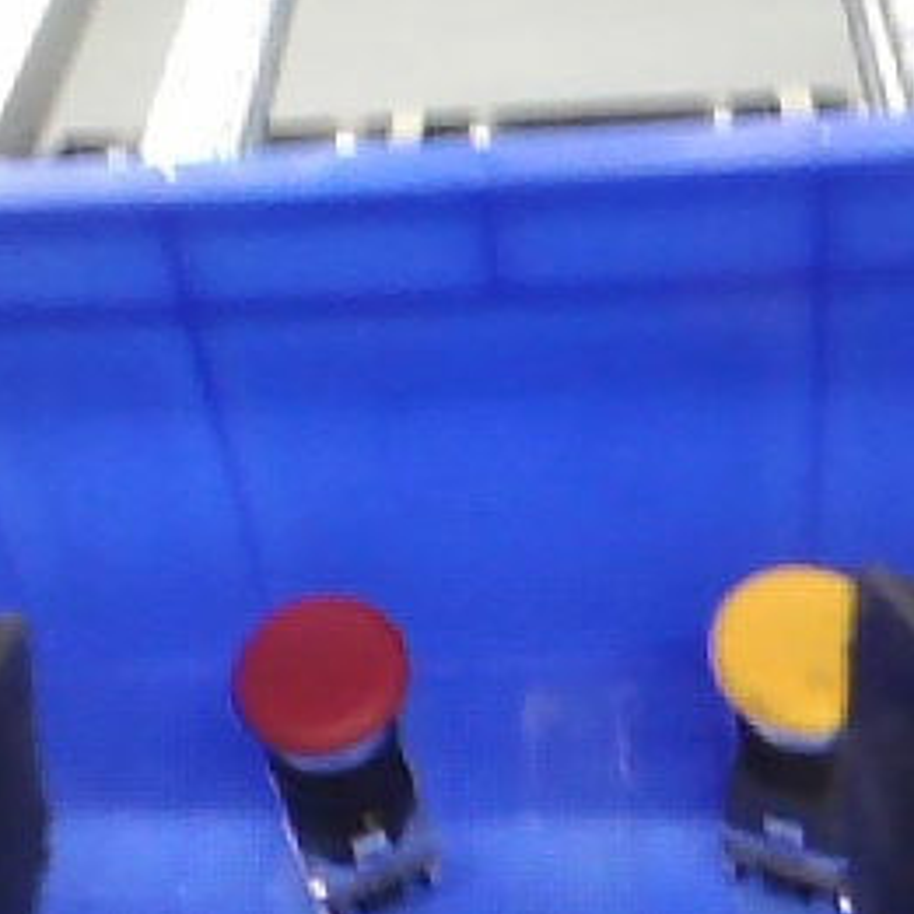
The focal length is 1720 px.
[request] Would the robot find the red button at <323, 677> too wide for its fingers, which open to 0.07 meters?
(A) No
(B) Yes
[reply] A
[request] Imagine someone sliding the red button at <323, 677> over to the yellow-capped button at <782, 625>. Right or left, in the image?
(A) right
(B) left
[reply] A
